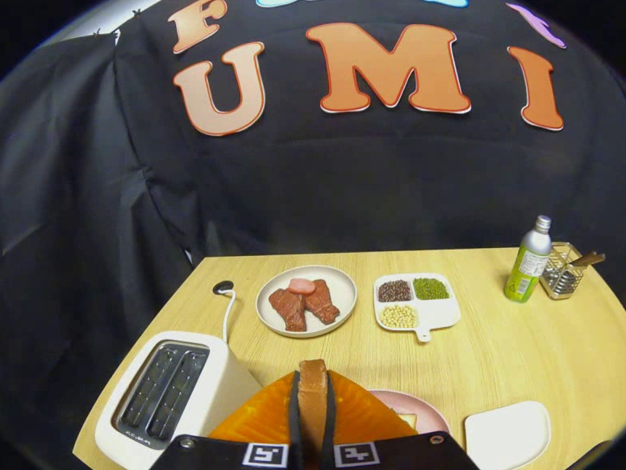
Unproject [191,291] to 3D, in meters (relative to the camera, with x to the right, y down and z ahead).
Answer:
(-0.297, 0.150, 0.584)

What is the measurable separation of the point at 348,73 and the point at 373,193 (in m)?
0.371

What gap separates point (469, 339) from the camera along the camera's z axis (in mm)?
357

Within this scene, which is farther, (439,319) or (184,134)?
(184,134)

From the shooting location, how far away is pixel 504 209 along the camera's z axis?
592 mm

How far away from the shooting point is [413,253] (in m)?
0.630

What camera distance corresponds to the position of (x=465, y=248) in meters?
0.686

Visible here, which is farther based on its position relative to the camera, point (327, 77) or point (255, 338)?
point (327, 77)

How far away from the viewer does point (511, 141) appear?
495mm

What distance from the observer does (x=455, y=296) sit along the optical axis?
463 millimetres

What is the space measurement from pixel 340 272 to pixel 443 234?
35.3cm

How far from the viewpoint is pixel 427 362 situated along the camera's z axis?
33.4 cm

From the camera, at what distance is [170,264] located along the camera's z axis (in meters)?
0.865

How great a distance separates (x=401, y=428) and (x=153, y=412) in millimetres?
231

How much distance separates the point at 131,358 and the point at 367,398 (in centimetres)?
51.9

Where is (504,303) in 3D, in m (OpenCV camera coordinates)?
(0.391, 0.144, 0.417)

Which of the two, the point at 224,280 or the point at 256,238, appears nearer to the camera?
the point at 224,280
